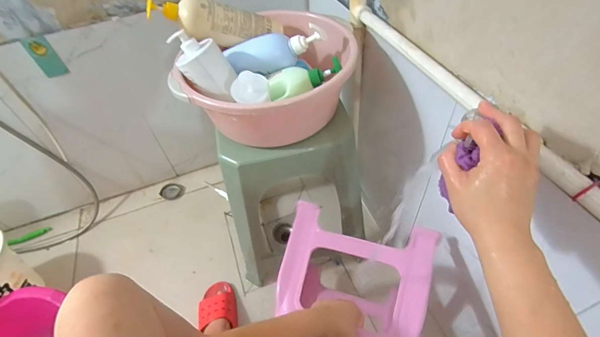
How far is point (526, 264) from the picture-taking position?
0.280 meters

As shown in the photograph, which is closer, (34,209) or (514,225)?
(514,225)

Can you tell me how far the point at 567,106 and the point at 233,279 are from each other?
0.936 meters

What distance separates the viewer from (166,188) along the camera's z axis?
50.67 inches

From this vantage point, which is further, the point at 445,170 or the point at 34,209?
the point at 34,209

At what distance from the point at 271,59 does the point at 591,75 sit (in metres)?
0.518

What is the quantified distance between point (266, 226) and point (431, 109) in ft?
2.414

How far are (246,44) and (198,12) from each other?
10.8 cm

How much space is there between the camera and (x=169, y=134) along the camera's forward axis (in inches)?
46.82

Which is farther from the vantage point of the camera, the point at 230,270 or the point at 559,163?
the point at 230,270

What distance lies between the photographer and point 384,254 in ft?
2.065

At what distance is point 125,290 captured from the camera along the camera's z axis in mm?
494

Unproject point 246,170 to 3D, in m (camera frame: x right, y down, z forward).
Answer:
(-0.110, 0.005, 0.662)

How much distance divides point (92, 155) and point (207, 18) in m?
0.794

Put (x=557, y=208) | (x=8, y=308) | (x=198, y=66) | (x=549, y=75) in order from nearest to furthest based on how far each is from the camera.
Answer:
1. (x=549, y=75)
2. (x=557, y=208)
3. (x=198, y=66)
4. (x=8, y=308)

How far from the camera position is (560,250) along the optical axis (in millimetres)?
428

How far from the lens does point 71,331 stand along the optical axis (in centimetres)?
44.6

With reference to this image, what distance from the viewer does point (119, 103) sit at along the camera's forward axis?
1035mm

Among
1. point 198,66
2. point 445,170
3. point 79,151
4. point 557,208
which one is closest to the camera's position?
point 445,170

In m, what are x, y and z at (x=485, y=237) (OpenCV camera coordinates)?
(0.172, 0.064, 0.300)

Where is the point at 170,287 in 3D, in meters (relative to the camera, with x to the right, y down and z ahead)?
(-0.449, 0.414, 1.126)

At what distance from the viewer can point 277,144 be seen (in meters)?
0.646

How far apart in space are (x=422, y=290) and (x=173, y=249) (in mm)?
914
